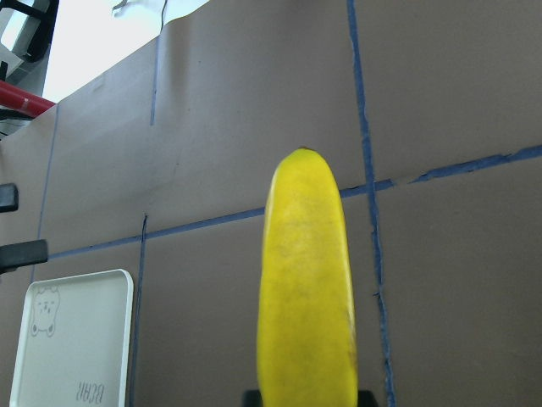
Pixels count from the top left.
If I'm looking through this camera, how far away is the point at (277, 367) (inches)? 4.9 inches.
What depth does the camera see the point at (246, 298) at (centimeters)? It's 49.1 centimeters away.
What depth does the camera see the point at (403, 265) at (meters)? Its depth is about 0.383 meters.
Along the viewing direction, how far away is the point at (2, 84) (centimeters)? I'd estimate 108.7 centimeters.
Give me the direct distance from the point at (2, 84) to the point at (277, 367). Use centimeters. About 128.1 centimeters apart.
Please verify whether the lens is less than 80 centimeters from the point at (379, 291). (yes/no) Yes
